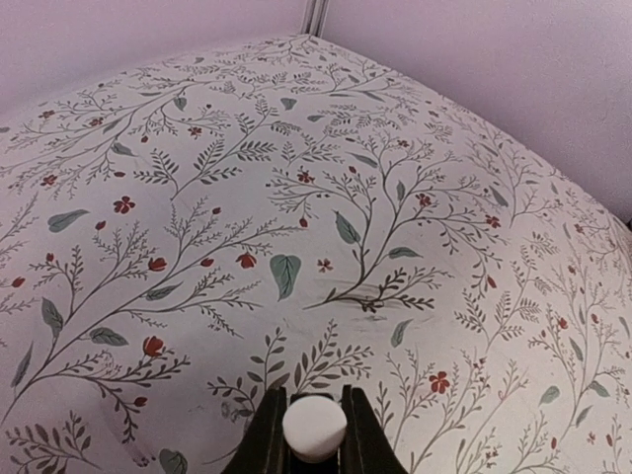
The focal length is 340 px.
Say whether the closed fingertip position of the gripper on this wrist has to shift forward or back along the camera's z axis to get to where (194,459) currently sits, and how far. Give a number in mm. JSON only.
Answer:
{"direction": "forward", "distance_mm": 29}

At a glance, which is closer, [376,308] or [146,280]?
[146,280]

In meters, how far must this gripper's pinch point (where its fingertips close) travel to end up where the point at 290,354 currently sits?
0.078

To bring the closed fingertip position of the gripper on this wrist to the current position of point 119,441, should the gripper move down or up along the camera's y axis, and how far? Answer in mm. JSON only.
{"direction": "down", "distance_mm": 46}

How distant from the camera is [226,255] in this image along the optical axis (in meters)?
0.204

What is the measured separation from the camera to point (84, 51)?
1.013 ft

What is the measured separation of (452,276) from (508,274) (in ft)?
0.200

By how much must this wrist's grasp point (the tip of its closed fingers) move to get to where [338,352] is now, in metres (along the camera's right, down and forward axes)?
(0.013, 0.013, 0.082)

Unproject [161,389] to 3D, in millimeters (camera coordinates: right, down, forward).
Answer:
(-74, 77, 141)

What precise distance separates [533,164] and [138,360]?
0.512 meters

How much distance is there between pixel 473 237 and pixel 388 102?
235mm

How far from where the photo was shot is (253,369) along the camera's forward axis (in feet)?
0.524

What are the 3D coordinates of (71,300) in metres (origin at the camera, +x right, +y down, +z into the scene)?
(-0.139, 0.039, 0.157)

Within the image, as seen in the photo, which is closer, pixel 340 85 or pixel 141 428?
pixel 141 428

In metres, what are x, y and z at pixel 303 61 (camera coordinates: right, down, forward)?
(-0.014, -0.255, 0.460)

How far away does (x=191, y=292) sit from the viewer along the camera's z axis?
181 millimetres

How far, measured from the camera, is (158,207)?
21.7cm

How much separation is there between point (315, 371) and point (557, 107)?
1.809 feet

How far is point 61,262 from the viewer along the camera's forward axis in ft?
0.560

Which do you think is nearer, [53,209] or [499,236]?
[53,209]

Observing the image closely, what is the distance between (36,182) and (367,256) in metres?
0.268

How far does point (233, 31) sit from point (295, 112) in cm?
27.3

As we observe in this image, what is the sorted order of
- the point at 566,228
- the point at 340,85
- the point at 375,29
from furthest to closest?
the point at 375,29, the point at 340,85, the point at 566,228

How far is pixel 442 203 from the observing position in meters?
0.286

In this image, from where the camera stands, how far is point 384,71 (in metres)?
0.506

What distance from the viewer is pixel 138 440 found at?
0.121 meters

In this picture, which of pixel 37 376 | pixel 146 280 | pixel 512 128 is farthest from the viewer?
pixel 512 128
